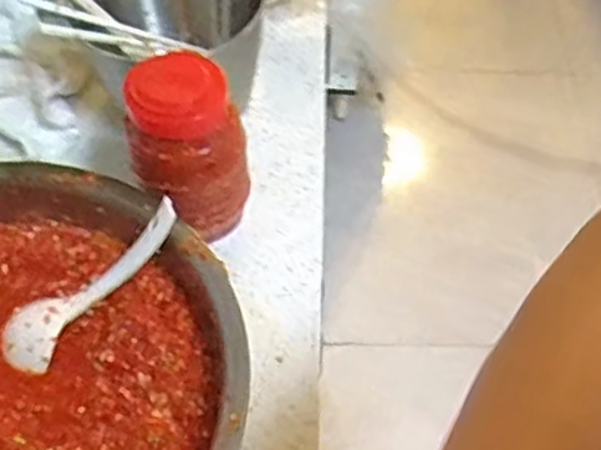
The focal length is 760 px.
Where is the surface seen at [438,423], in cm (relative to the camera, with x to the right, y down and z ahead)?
(26.3, 37.7, 141.0)

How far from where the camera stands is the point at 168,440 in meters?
0.520

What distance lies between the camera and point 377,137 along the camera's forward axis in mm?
1851

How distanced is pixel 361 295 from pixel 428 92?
574 millimetres

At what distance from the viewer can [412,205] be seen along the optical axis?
1.659m

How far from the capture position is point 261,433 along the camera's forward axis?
59.1 centimetres

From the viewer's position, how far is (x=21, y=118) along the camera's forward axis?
0.776m

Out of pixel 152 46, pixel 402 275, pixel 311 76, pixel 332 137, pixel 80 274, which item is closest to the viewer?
pixel 80 274

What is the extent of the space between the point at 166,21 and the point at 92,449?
0.445 metres

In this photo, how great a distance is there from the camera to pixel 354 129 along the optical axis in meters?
1.819

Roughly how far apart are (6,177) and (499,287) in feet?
3.823

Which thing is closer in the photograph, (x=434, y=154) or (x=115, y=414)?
(x=115, y=414)

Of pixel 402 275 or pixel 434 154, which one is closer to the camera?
pixel 402 275

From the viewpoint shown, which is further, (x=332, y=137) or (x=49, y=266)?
(x=332, y=137)

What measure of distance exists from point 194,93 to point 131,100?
49 mm

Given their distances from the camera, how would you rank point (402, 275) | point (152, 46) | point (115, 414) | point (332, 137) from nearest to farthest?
point (115, 414) < point (152, 46) < point (402, 275) < point (332, 137)

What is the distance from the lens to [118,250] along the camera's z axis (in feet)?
1.999

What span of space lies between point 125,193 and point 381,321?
0.989m

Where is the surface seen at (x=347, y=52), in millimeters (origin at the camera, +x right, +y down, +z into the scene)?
(106, -378, 1672)

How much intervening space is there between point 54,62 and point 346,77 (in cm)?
101.0

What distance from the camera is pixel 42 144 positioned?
772 mm

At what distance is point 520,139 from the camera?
1.905 metres

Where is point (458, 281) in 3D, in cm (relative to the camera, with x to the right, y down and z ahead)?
(33.0, 11.8, 155.5)
